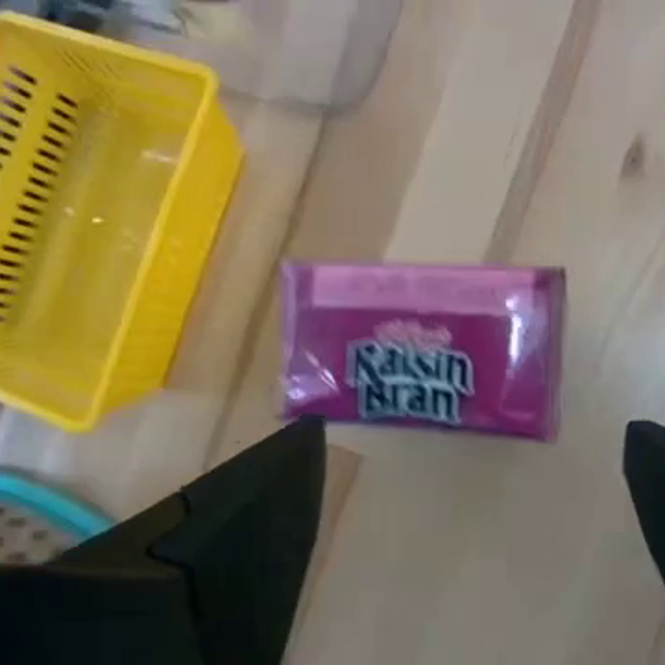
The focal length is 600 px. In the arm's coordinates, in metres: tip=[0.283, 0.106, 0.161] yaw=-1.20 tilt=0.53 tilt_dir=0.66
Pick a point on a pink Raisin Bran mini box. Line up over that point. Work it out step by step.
Pink Raisin Bran mini box: at (425, 351)
Where the gripper would land: (488, 441)
Error right in the image ≈ -0.014 m
Error up in the image ≈ 0.022 m
Image right, in the arm's axes = (cos(yaw), sin(yaw)) = (cos(-1.20), sin(-1.20)) = (0.362, -0.932)
Image up, in the arm's axes = (-sin(yaw), cos(yaw)) = (0.932, 0.362)
Move = error right · image right + error up · image up = -0.014 · (0.362, -0.932) + 0.022 · (0.932, 0.362) = (0.015, 0.021) m
New position = tip + move = (0.283, 0.106) + (0.015, 0.021) = (0.298, 0.127) m
Length of the move = √(0.015² + 0.021²) = 0.026 m
Already lined up (within 0.02 m)? 0.026 ≥ 0.02, so no
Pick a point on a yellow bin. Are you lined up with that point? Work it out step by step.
Yellow bin: at (48, 211)
Where the gripper would land: (488, 441)
Error right in the image ≈ -0.222 m
Error up in the image ≈ 0.111 m
Image right, in the arm's axes = (cos(yaw), sin(yaw)) = (cos(-1.20), sin(-1.20)) = (0.362, -0.932)
Image up, in the arm's axes = (-sin(yaw), cos(yaw)) = (0.932, 0.362)
Move = error right · image right + error up · image up = -0.222 · (0.362, -0.932) + 0.111 · (0.932, 0.362) = (0.023, 0.247) m
New position = tip + move = (0.283, 0.106) + (0.023, 0.247) = (0.306, 0.353) m
Length of the move = √(0.023² + 0.247²) = 0.248 m
Lined up (within 0.02 m)? 0.248 ≥ 0.02, so no
